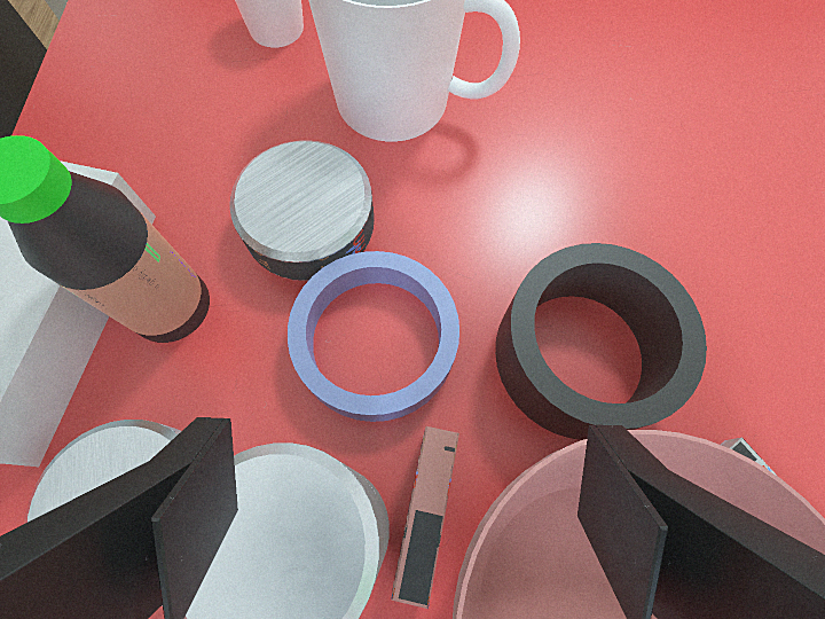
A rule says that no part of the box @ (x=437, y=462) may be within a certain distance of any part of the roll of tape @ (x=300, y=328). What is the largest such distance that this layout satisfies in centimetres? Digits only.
1.5

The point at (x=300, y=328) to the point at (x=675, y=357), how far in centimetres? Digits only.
20.0

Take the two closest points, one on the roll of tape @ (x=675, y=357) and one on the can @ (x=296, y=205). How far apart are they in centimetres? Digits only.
9.7

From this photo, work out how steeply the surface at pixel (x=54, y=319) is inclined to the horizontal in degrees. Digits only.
90

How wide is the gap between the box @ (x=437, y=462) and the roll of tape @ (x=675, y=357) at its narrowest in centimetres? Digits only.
4.3

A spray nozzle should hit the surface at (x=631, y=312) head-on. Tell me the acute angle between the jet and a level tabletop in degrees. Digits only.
0

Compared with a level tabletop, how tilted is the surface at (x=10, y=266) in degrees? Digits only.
0

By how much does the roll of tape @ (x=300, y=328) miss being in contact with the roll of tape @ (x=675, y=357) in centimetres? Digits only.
2.4

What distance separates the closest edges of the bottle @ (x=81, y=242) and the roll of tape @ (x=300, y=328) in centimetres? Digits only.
5.7

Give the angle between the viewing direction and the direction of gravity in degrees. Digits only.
21

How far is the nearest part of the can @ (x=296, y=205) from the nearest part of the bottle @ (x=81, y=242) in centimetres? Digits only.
3.3

